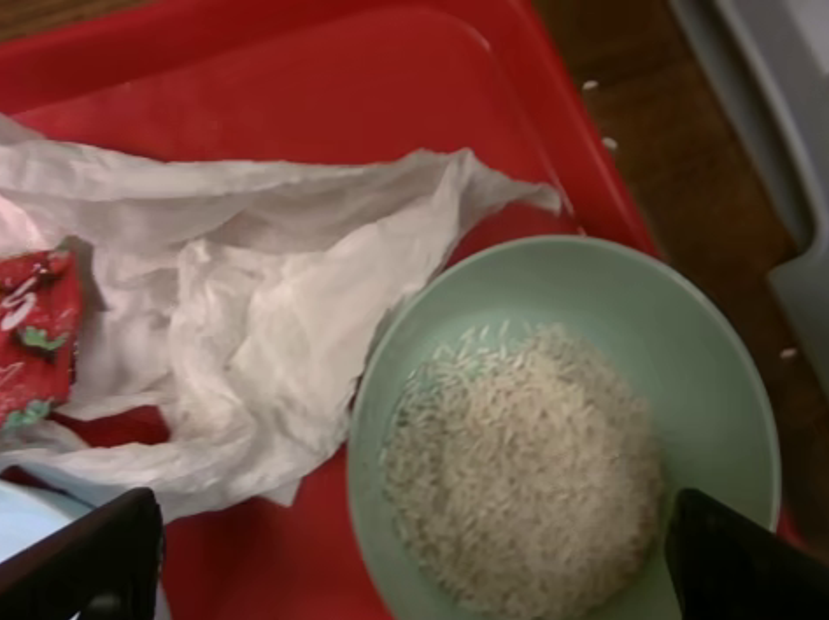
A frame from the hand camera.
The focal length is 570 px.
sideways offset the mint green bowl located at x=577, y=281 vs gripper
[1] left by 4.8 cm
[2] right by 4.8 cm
2
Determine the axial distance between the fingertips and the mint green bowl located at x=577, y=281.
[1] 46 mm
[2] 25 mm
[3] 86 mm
3
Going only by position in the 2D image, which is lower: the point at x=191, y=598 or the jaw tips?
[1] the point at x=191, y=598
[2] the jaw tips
1
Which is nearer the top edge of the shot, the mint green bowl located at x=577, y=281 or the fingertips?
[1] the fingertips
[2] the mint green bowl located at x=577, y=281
2
